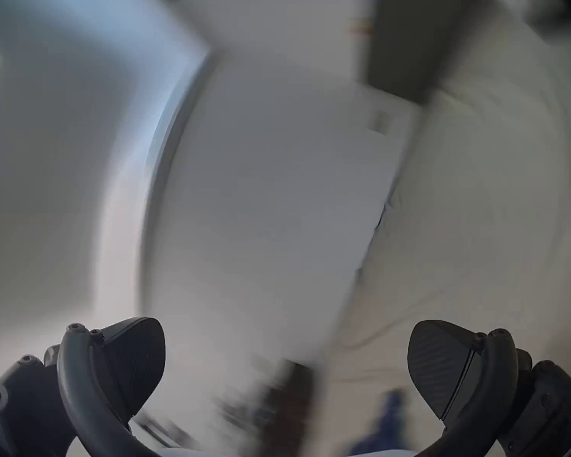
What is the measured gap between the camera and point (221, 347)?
1857 millimetres

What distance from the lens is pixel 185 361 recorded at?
2018mm

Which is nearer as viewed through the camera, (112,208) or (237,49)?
(237,49)

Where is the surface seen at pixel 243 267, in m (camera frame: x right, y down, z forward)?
(-0.333, 0.318, 1.718)

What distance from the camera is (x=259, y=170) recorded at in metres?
1.623

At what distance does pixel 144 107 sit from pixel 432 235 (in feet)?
7.646

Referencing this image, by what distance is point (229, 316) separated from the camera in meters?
1.796

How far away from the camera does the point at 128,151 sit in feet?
5.447

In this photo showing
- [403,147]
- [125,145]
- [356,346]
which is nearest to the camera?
[356,346]

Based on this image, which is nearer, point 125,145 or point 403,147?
point 403,147

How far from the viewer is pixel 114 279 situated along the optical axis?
6.176 ft

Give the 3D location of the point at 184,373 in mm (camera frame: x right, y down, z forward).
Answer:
(-1177, 1721, 2024)

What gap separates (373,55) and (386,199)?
941 mm

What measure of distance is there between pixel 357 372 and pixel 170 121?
2.245 meters

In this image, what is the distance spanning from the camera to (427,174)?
2.422 ft

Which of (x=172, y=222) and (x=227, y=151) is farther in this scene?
(x=172, y=222)

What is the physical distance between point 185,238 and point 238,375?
56.52 inches

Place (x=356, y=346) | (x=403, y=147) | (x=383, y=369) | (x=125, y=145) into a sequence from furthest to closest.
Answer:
(x=125, y=145) > (x=403, y=147) > (x=356, y=346) > (x=383, y=369)

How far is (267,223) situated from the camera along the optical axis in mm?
1636

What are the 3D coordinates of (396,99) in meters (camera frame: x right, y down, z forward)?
(0.821, -0.939, 1.289)

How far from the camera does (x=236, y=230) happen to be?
1.713 metres

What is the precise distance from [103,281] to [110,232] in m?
0.585

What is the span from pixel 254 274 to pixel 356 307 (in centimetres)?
82.7
